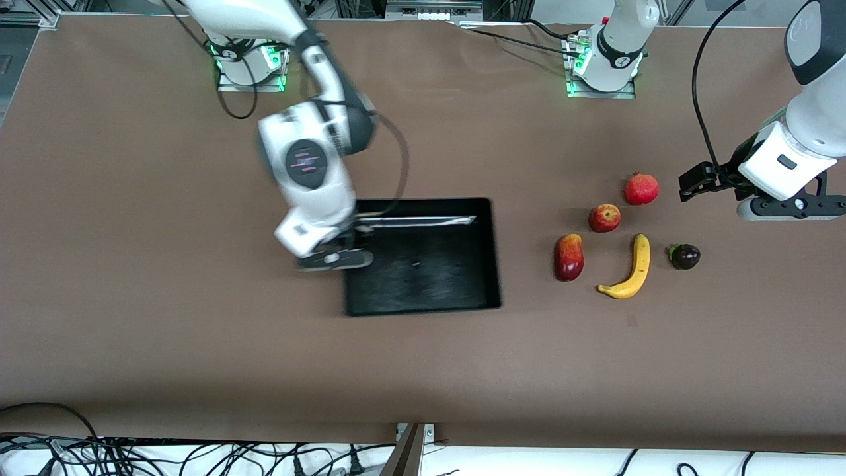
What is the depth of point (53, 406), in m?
0.984
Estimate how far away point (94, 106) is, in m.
1.242
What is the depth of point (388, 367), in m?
1.011
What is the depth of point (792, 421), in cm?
97.6
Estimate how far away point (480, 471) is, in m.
0.945
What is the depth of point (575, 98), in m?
1.248
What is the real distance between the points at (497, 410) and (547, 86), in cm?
90.3
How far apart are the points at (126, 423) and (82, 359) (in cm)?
19.5
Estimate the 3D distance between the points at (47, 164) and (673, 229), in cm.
169.9
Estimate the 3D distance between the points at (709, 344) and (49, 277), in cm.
162.8
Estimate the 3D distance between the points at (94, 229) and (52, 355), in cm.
31.7
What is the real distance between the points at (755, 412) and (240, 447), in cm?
116.4
